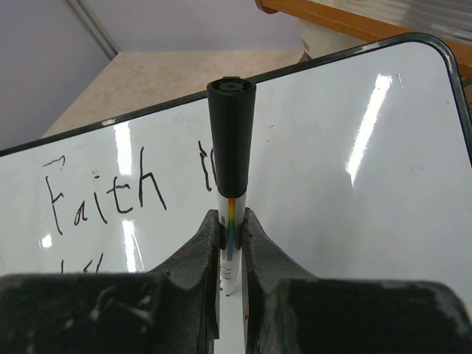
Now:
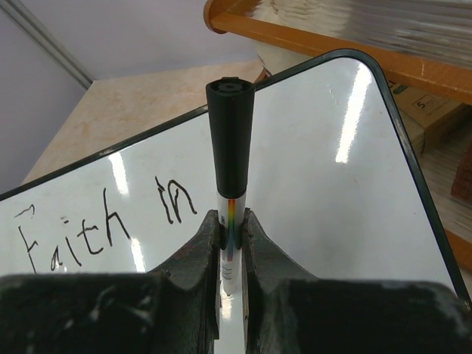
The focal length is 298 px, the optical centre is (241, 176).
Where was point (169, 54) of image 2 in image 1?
[202, 34]
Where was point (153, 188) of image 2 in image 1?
[194, 153]
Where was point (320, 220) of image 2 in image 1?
[369, 204]
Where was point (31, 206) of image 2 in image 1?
[62, 157]
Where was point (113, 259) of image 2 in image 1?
[142, 220]
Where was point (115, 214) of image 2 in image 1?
[150, 175]
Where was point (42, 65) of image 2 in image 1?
[70, 28]
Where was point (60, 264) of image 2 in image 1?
[85, 219]
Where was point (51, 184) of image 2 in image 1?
[85, 136]
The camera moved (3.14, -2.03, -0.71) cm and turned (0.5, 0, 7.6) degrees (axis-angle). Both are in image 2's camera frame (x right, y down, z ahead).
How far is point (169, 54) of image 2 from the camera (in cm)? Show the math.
Match in image 1: (202, 34)
Lens distortion: small
With the camera's turn undone = (202, 34) rotated by (-0.5, 0, -7.6) degrees = (184, 44)
Disparity in x = 184 - 169 = 15 px
Pixels from centre = 184 - 241 = -57 px
Depth = (focal length * move right - pixels from centre * move ahead) / disparity = (298 * 3.14 - (-57) * (-0.71)) / 15 = (935.72 - 40.47) / 15 = 895.25 / 15 = 59.7 cm
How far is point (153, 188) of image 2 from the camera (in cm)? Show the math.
Match in image 1: (194, 153)
Lens distortion: small
With the camera's turn undone = (194, 153) rotated by (-0.5, 0, -7.6) degrees = (192, 162)
Disparity in x = 192 - 153 = 39 px
Pixels from centre = 192 - 241 = -49 px
Depth = (focal length * move right - pixels from centre * move ahead) / disparity = (298 * 3.14 - (-49) * (-0.71)) / 39 = (935.72 - 34.79) / 39 = 900.93 / 39 = 23.1 cm
